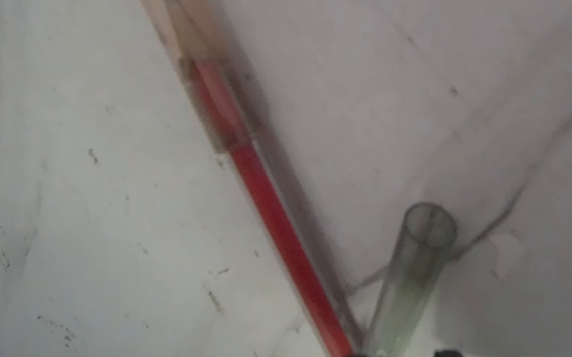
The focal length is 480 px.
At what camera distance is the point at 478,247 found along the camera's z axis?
0.285ft

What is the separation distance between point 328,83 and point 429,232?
3.3 cm

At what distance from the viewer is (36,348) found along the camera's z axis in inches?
11.56

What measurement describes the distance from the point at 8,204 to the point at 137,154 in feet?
0.327

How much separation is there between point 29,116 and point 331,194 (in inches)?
4.36

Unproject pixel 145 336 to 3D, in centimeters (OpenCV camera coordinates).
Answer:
(-4.7, 5.1, 20.2)

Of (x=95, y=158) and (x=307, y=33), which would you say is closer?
(x=307, y=33)

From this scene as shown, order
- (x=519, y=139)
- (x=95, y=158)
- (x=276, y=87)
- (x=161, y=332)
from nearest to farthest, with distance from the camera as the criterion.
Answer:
(x=519, y=139) → (x=276, y=87) → (x=95, y=158) → (x=161, y=332)

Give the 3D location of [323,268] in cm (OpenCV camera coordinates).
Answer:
(1.0, 1.9, 11.8)

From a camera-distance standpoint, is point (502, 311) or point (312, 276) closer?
point (502, 311)

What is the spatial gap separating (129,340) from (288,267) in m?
0.118

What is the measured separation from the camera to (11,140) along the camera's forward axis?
0.187 m

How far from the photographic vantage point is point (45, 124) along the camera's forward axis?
0.166 meters

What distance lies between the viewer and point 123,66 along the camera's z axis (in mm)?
127

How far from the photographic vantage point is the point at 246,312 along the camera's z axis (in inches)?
5.92

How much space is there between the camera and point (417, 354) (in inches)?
4.44

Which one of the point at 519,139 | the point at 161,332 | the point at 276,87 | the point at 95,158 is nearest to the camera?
the point at 519,139

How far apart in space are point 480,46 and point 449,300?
52mm

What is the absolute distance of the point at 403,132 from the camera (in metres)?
0.084

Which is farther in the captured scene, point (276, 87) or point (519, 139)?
point (276, 87)

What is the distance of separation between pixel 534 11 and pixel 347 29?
0.032 meters

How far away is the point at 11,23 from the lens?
0.487 feet

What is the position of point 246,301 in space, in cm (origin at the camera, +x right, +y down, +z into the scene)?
(-0.9, 3.1, 14.7)
